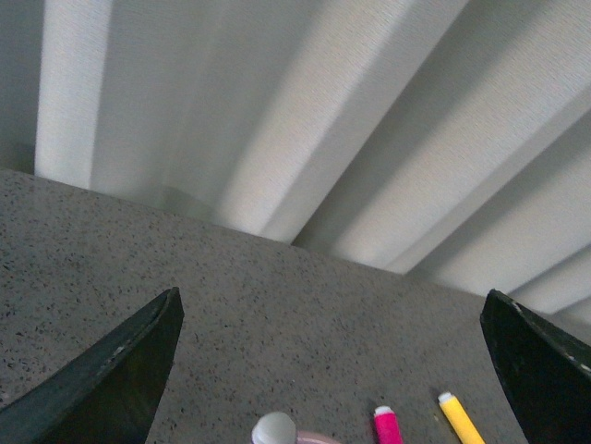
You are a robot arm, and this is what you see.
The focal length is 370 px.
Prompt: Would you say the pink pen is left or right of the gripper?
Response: right

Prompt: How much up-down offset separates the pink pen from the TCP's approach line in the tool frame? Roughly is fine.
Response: down by 190 millimeters

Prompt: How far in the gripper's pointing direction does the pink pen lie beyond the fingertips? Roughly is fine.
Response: 87 millimeters

